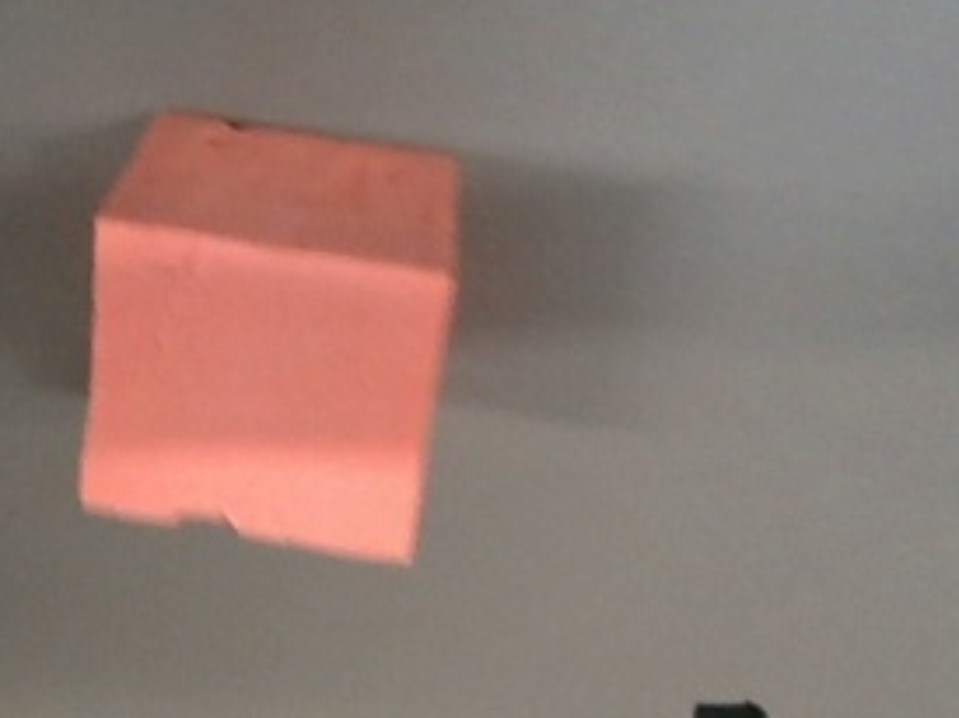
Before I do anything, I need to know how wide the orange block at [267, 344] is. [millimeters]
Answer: 63 mm.
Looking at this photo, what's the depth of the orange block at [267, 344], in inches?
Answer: 9.4 in.
